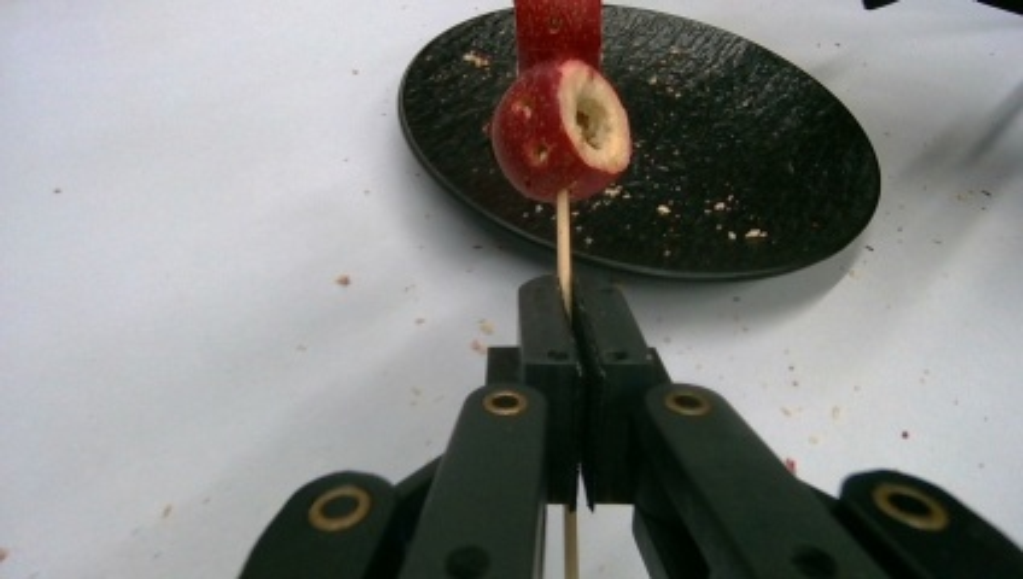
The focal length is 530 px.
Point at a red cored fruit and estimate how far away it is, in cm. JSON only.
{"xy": [558, 126], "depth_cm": 8.6}
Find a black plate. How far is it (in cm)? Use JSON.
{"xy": [744, 196], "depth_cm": 21.6}
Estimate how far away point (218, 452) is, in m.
0.14
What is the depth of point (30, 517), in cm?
12.8
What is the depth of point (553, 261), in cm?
19.8
